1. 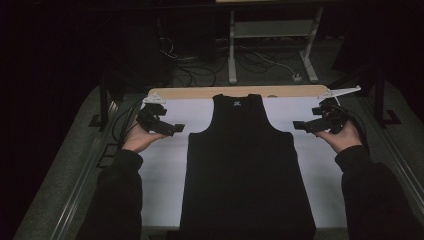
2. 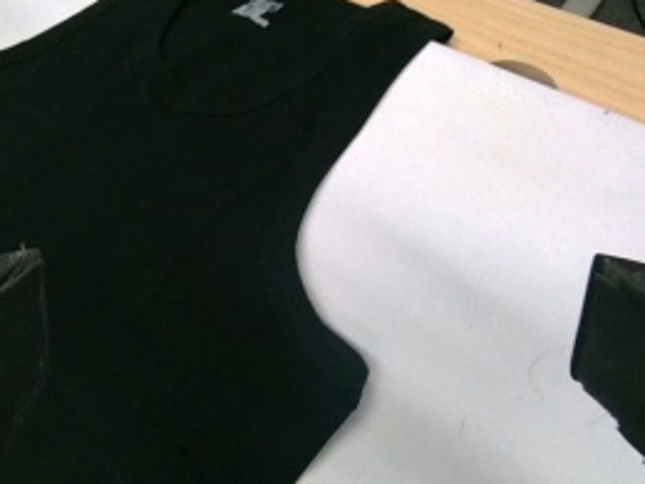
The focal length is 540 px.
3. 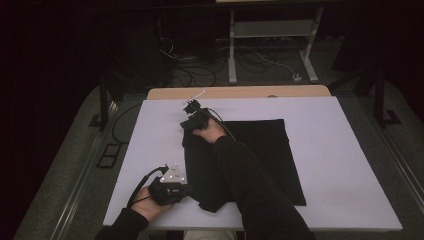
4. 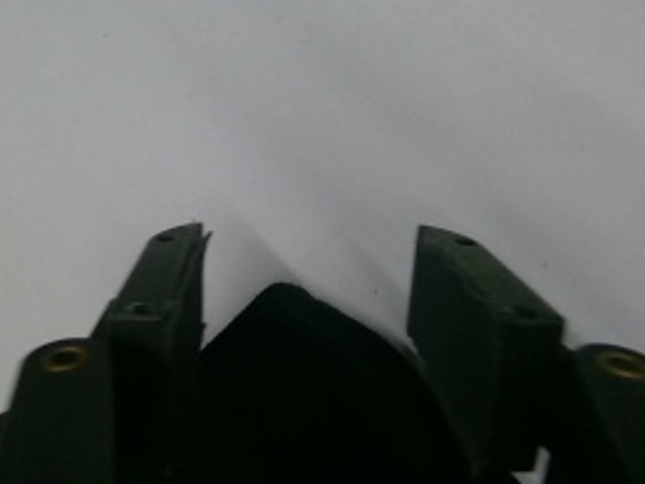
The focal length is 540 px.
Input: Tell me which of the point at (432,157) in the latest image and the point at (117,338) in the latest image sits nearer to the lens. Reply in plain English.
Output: Comparing the point at (432,157) in the latest image with the point at (117,338) in the latest image, the nearer to the camera is the point at (117,338) in the latest image.
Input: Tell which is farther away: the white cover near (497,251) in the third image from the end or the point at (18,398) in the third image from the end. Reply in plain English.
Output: Given the white cover near (497,251) in the third image from the end and the point at (18,398) in the third image from the end, the farther one from the lens is the white cover near (497,251) in the third image from the end.
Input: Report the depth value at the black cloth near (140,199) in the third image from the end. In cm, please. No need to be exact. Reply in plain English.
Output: The black cloth near (140,199) in the third image from the end has a depth from the camera of 26 centimetres.
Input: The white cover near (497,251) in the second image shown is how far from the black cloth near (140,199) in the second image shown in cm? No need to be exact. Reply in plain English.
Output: The straight-line distance between the black cloth near (140,199) in the second image shown and the white cover near (497,251) in the second image shown is 17 centimetres.
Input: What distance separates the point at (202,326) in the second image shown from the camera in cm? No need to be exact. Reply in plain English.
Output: Measured from the camera, the point at (202,326) in the second image shown is 23 centimetres away.
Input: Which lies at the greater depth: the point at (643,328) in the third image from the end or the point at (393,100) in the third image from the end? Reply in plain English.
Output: Depth comparison of the point at (643,328) in the third image from the end and the point at (393,100) in the third image from the end: the farther is the point at (393,100) in the third image from the end.
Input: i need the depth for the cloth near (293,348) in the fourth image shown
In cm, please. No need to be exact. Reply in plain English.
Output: From the look of it, the cloth near (293,348) in the fourth image shown is 9 centimetres from the camera.
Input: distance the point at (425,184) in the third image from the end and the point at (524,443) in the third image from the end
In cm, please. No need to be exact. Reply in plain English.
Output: The segment joining the point at (425,184) in the third image from the end and the point at (524,443) in the third image from the end has a length of 12 centimetres.
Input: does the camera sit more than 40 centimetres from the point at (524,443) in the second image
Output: no
